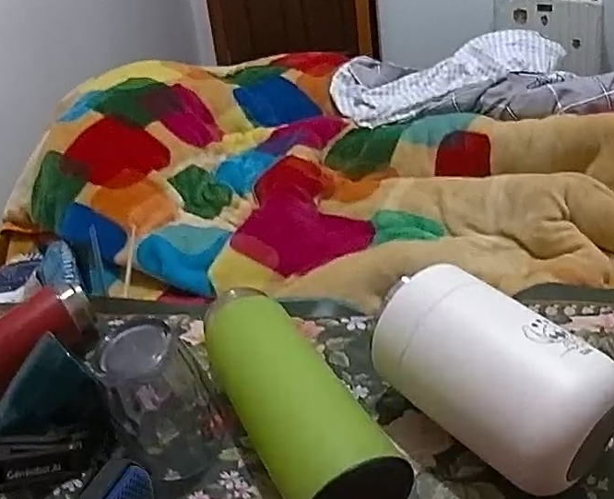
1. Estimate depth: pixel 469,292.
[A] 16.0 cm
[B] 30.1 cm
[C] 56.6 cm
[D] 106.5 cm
B
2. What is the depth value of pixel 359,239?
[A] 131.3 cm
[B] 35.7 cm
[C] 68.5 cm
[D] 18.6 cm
C
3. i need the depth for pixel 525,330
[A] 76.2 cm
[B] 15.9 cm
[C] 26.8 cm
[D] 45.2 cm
C
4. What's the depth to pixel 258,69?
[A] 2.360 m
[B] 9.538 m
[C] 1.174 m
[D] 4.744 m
C
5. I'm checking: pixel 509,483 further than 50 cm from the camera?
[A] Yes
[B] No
B
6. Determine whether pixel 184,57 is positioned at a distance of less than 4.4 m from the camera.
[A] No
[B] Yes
B
